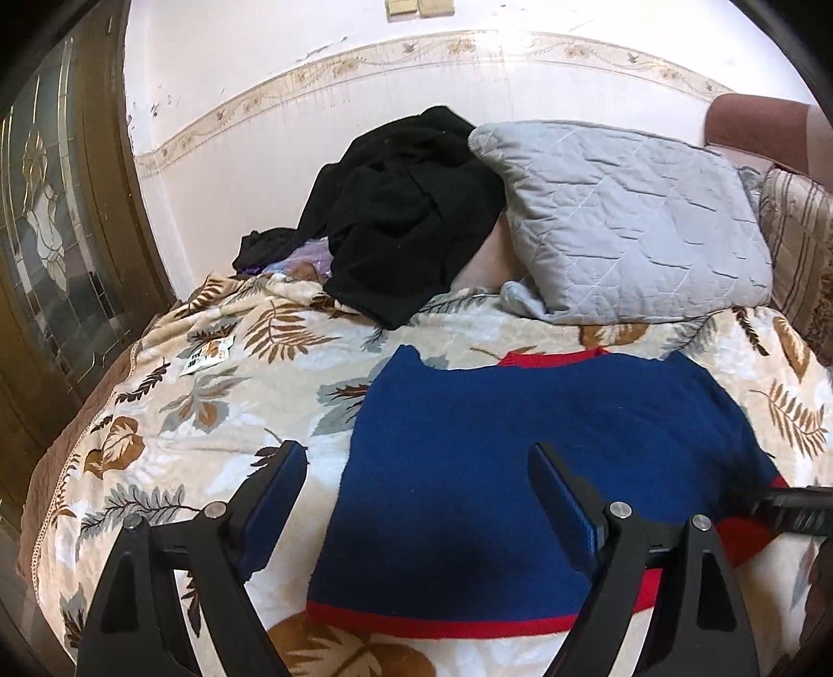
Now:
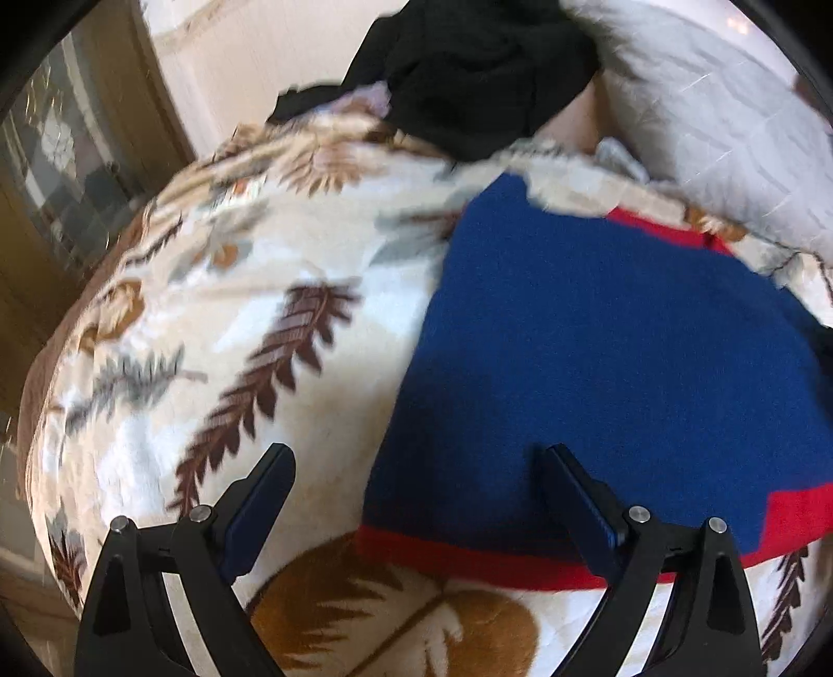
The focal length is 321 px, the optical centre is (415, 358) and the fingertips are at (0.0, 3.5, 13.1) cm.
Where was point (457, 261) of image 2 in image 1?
[366, 429]
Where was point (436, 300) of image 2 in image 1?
[352, 460]
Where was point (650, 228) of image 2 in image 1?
[542, 360]
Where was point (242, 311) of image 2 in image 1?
[226, 464]
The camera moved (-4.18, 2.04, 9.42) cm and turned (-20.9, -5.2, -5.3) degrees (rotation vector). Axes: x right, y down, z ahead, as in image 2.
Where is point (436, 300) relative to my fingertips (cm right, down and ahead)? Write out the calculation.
Same point in image 1: (352, 460)
Lens distortion: too large to triangulate
Depth by eye: about 16.3 cm
Right of the camera = (x - centre x) * depth / focal length = (436 - 415) * 16.3 / 321 = 1.1 cm
Down from the camera = (y - centre y) * depth / focal length = (300 - 358) * 16.3 / 321 = -2.9 cm
Offset = (right, down, depth) - fingertips = (1.1, -2.9, 16.3) - (0.0, 3.5, 13.1) = (1.1, -6.4, 3.2) cm
If I closed now, would that point be between the fingertips? no
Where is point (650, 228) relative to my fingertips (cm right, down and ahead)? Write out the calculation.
Same point in image 1: (542, 360)
Lens distortion: too large to triangulate
Depth by eye: about 21.0 cm
Right of the camera: about 20.9 cm
Down from the camera: about -11.6 cm
Offset = (right, down, depth) - fingertips = (20.9, -11.6, 21.0) - (0.0, 3.5, 13.1) = (20.9, -15.1, 7.9) cm
If I closed now, would that point be between the fingertips? no
